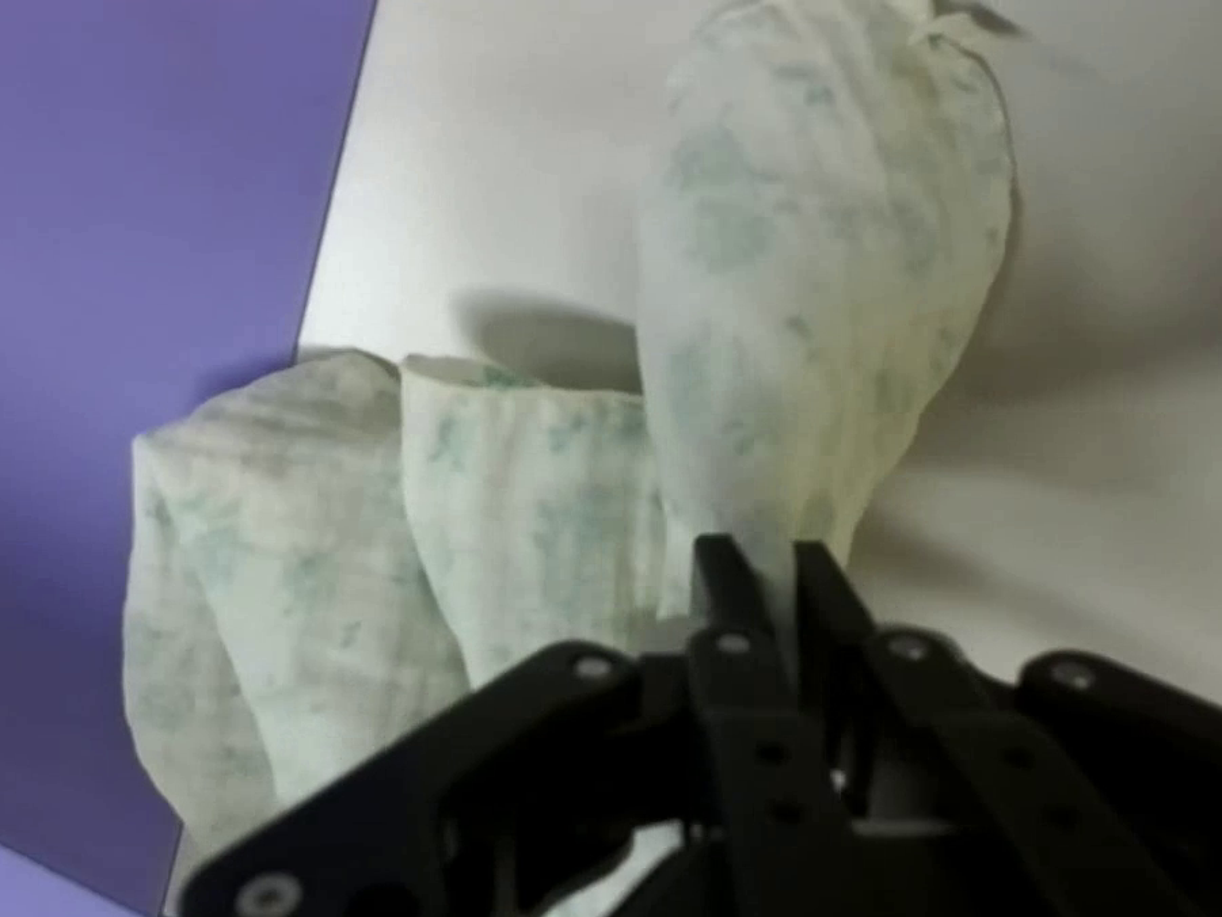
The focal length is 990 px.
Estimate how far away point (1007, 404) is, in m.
0.21
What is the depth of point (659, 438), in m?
0.17
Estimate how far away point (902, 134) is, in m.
0.17
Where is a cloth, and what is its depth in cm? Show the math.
Position in the image: (426, 517)
Opposite edges: (143, 757), (1004, 125)
Apparent size = √((1004 − 143)² + (757 − 125)²) = 1068 px
Physical size ≈ 21.2 cm
Depth = focal length × physical size ÷ apparent size = 990 × 21.2 ÷ 1068 = 19.7 cm
